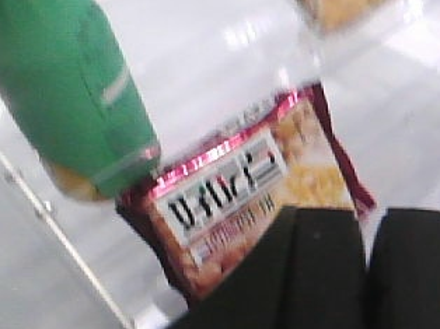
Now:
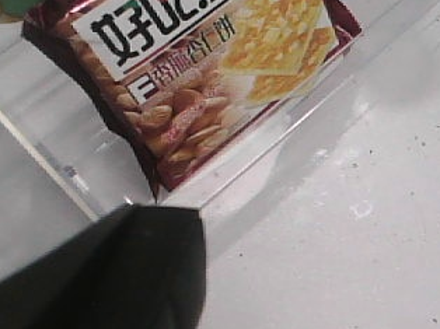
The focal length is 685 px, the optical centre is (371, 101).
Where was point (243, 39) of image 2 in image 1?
hidden
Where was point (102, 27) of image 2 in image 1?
[176, 205]
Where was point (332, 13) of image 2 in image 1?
[352, 191]
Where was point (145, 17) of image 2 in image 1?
[207, 197]
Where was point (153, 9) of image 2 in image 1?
[214, 191]
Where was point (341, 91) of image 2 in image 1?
hidden
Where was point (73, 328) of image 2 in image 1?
on the gripper
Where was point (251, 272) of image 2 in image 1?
out of view
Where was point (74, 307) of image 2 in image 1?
on the gripper
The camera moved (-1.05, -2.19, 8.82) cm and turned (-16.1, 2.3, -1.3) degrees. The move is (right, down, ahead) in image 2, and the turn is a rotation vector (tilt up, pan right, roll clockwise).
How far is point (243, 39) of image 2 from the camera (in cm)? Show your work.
In image 1: hidden, so can't triangulate
Estimated depth ≈ 34.8 cm
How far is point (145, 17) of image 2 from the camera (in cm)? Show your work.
In image 1: (207, 197)
Lens distortion: small
Corrected for the turn = (207, 197) rotated by (16.1, -2.3, 1.3) degrees = (177, -1)
Shift in x = 177 − 145 = 32 px
Pixels from centre = 177 − 371 = -194 px
Depth = (focal length × move right − pixels from centre × move ahead) ÷ shift = (685 × (-1.05) − (-194) × 8.82) ÷ 32 = (-719.25 − (-1711.08)) ÷ 32 = 991.83 ÷ 32 = 31.0 cm
